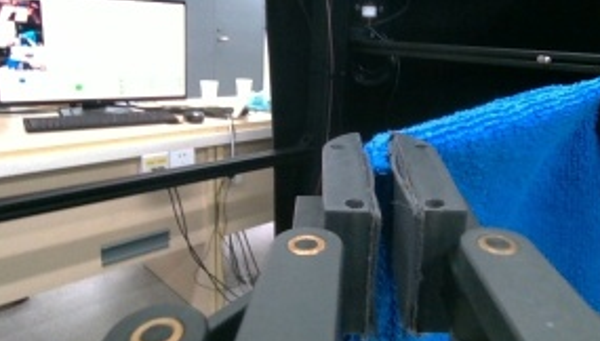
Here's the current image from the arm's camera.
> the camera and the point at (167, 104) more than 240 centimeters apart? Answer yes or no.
No
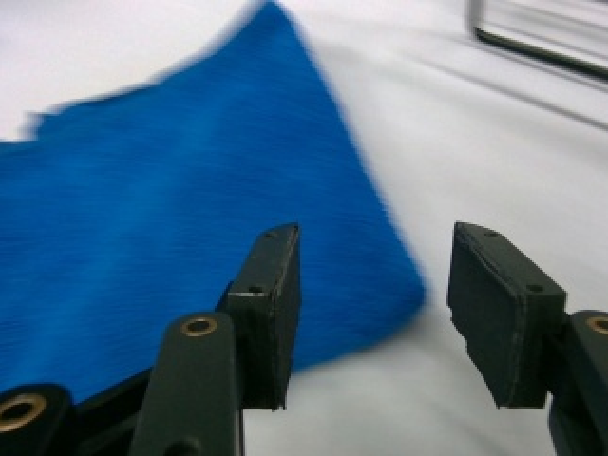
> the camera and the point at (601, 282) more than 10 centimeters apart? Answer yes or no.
Yes
